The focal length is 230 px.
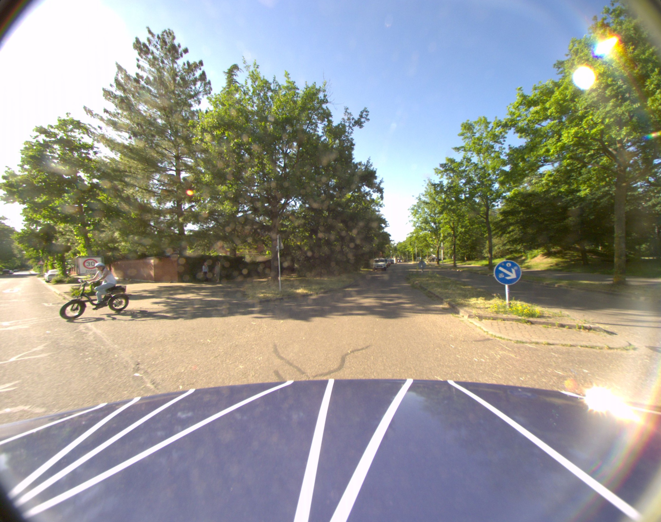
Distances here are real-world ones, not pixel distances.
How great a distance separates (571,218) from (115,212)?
98.0ft

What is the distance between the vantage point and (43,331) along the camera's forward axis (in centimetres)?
623

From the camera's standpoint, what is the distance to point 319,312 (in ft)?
24.8

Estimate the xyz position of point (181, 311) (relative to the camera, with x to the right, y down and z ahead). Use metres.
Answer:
(-5.56, 1.78, 8.58)

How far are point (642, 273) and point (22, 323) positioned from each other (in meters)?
28.6

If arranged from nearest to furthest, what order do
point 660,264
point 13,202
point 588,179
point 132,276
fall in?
point 13,202 → point 588,179 → point 660,264 → point 132,276

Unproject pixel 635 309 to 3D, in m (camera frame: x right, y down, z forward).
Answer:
(8.81, 1.33, 6.73)

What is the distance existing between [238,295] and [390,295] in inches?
297

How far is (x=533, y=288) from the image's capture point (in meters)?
11.2

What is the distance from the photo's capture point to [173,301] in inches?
418

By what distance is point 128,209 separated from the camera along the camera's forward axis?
13355 mm

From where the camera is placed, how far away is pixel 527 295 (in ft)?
30.1

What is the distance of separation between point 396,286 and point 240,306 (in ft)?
27.5

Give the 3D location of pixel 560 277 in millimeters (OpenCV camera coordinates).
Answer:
(14969, 901, 15201)

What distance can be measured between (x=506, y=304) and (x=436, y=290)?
3021 millimetres

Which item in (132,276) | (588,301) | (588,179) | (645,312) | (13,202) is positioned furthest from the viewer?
(132,276)

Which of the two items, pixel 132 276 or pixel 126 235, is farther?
pixel 132 276

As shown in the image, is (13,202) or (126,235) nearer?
(13,202)

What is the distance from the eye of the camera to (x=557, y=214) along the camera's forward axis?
749 inches

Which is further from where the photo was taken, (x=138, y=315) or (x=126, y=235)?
(x=126, y=235)

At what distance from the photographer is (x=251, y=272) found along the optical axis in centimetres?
2464

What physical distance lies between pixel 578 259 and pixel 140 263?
40199 millimetres

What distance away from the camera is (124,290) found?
8.21 meters
